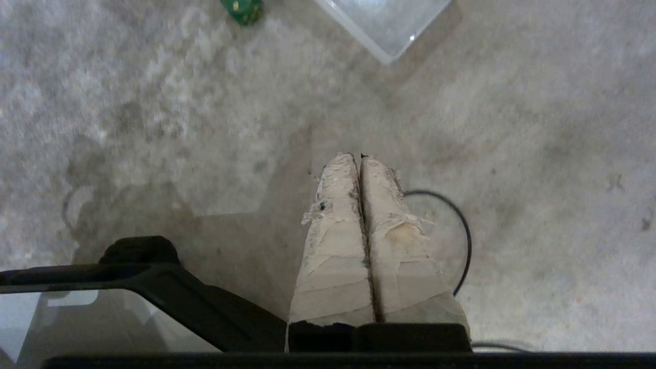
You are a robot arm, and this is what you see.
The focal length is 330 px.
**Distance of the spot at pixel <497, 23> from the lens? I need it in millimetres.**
It's roughly 516 millimetres from the lens.

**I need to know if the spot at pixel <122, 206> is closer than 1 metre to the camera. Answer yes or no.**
yes

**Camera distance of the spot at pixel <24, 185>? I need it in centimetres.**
It's roughly 57.8 centimetres from the lens.

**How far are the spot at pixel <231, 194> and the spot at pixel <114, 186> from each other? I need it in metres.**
They're about 0.208 metres apart.

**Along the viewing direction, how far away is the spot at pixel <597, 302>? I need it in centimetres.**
About 55.8 centimetres from the camera.

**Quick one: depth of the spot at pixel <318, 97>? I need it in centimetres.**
It's roughly 53.9 centimetres from the lens.

